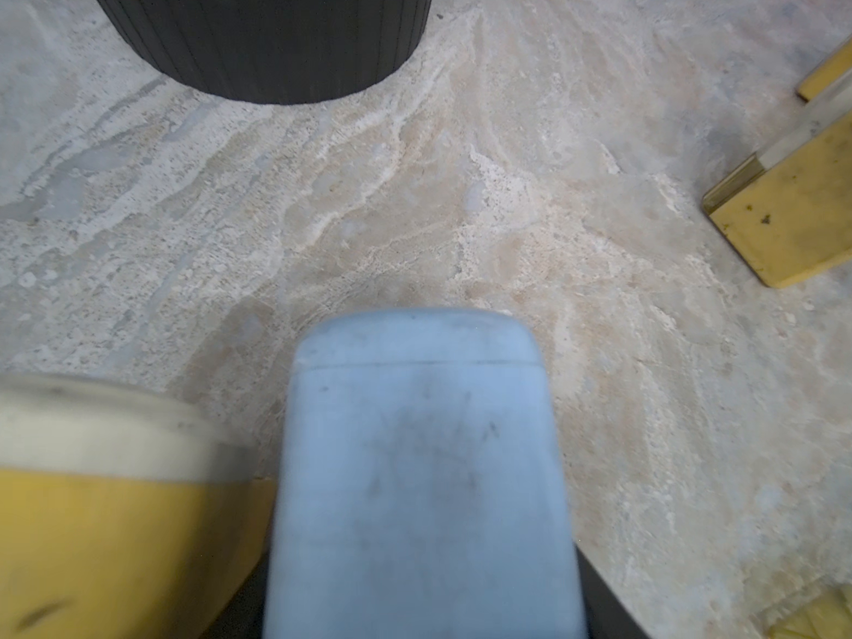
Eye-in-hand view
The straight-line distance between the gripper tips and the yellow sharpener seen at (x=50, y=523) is 7.2 centimeters.
